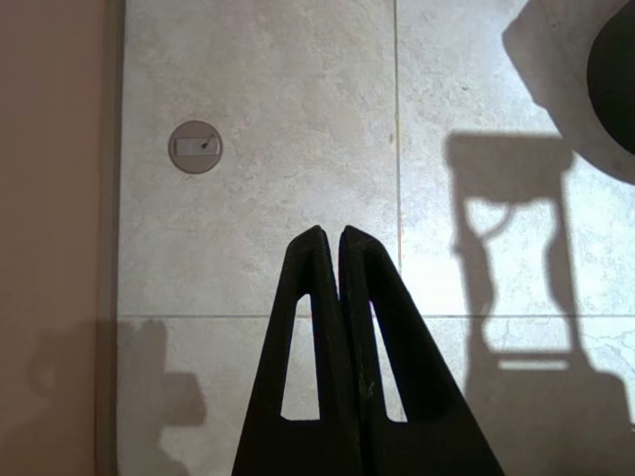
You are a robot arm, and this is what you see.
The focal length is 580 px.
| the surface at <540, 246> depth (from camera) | 65.6 cm. |
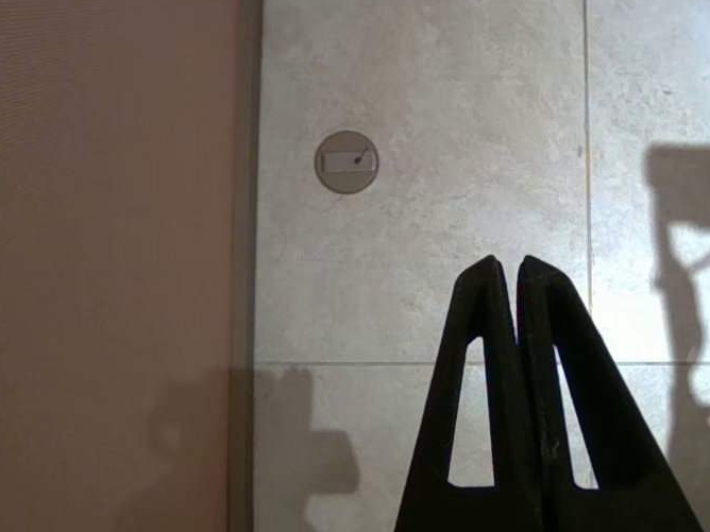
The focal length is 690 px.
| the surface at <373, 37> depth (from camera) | 66.6 cm. |
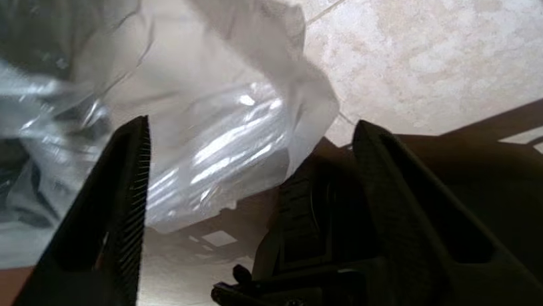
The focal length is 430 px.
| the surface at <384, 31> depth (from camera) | 43.0 cm. |
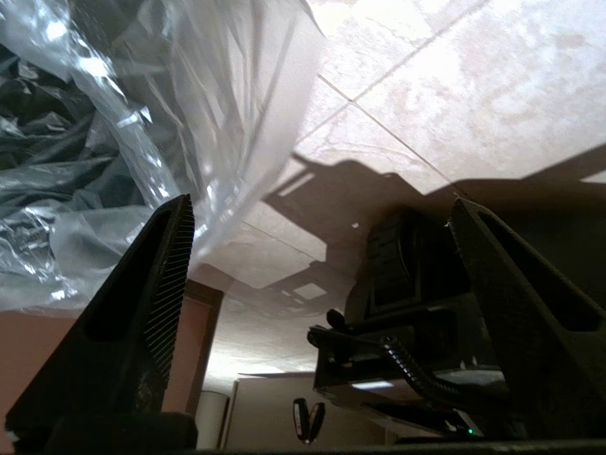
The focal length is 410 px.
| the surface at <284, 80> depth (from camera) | 43.3 cm. |
